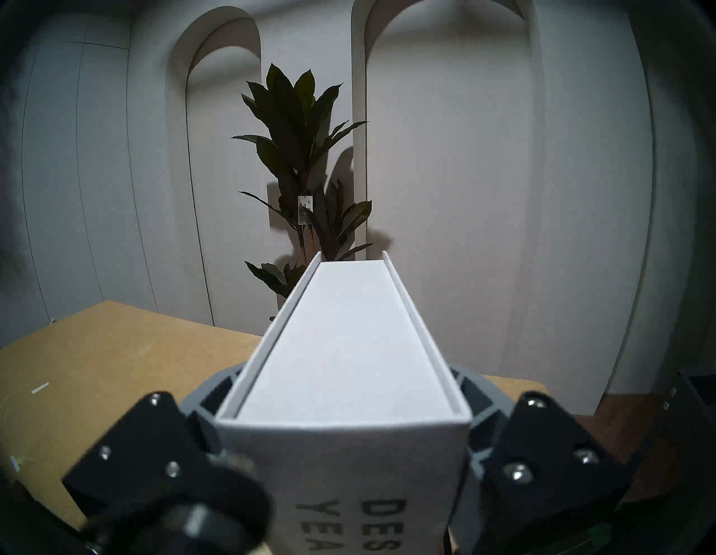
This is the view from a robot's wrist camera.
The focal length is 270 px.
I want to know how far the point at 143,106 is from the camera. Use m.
around 1.55 metres

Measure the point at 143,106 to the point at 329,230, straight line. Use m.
around 1.64 metres

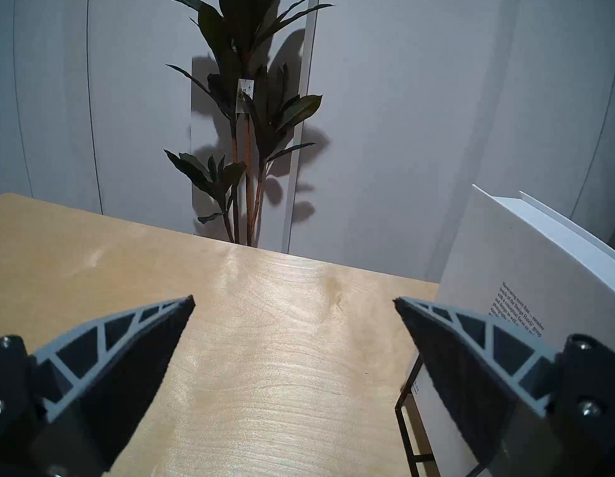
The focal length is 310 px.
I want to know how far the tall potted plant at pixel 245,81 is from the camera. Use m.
around 1.07 metres

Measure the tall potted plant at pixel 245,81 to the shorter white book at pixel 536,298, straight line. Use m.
around 1.15 metres

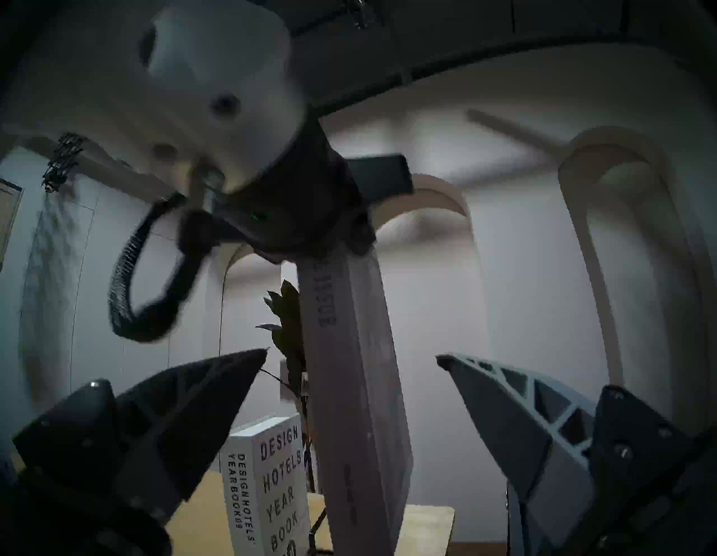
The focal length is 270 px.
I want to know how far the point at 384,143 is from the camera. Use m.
around 1.84 metres

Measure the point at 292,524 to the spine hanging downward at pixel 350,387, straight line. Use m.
around 0.32 metres

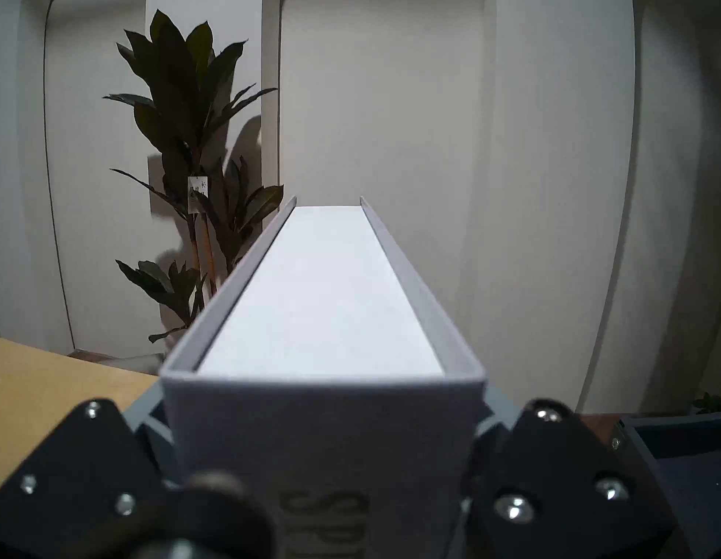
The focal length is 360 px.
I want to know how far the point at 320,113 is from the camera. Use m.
around 1.35 metres

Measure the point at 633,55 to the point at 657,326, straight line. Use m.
around 1.13 metres

